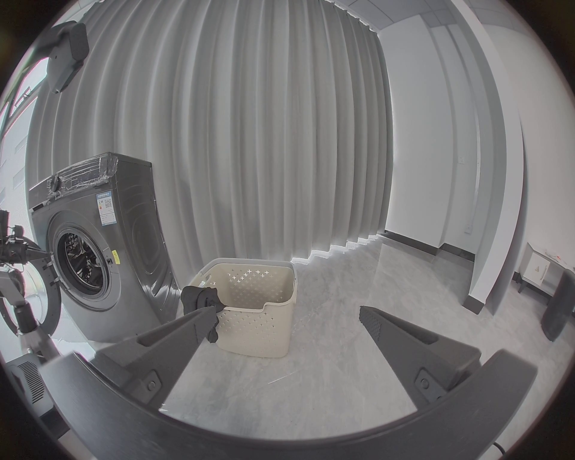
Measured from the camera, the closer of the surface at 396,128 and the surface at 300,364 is the surface at 300,364.
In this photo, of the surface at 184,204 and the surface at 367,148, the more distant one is the surface at 367,148.
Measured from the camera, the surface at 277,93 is 32.2 inches away.
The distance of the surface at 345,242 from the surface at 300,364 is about 46.8 inches.
